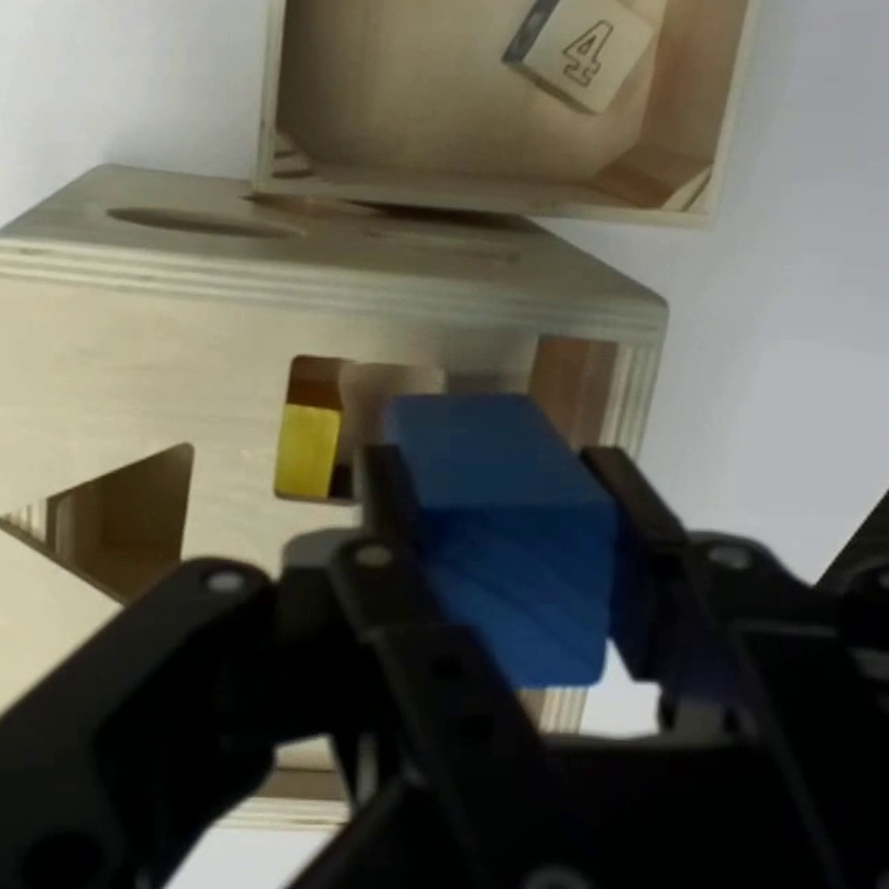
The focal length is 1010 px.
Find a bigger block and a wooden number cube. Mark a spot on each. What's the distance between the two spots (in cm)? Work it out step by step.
Bigger block: at (509, 532), depth ~ 14.3 cm
Wooden number cube: at (582, 43), depth ~ 30.1 cm
Gap in the image plane ~ 13.7 cm
Depth gap = 30.1 - 14.3 = 15.8 cm
Distance = sqrt(gap in the image plane**2 + depth gap**2) = sqrt(13.7**2 + 15.8**2) = 20.9 cm
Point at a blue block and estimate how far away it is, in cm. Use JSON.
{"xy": [508, 450], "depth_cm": 16.1}
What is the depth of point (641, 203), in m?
0.295
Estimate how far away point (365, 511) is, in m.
0.146
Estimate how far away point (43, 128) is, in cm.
32.9
